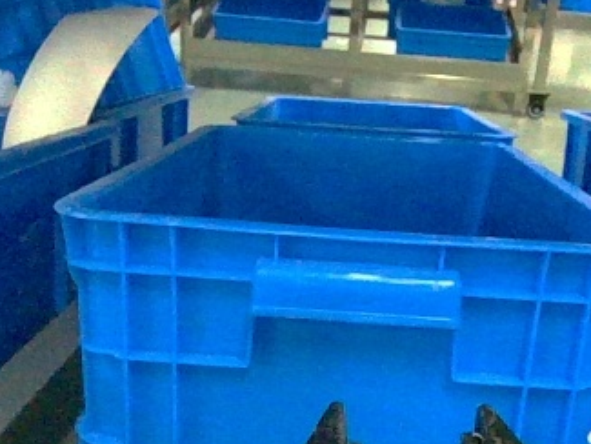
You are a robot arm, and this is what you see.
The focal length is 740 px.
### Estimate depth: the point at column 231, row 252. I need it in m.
Close to 0.367 metres.

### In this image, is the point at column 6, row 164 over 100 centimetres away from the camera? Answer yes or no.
no

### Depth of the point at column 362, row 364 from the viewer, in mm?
I'd say 388 millimetres.

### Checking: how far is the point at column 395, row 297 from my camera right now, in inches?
It's 13.8 inches away.

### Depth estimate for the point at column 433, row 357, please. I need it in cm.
It's roughly 38.2 centimetres from the lens.

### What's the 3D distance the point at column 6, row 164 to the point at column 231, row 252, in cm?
Around 21.8 centimetres, point to point.

